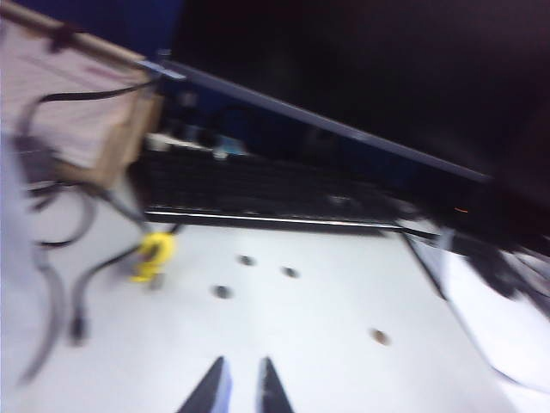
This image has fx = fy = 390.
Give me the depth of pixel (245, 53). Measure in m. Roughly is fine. 0.50 metres, roughly.
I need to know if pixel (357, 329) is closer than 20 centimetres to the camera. No.
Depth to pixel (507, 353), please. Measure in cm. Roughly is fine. About 52 centimetres.
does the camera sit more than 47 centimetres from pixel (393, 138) Yes.
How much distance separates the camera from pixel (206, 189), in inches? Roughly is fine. Roughly 19 inches.
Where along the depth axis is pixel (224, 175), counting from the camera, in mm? Depth: 530 millimetres.
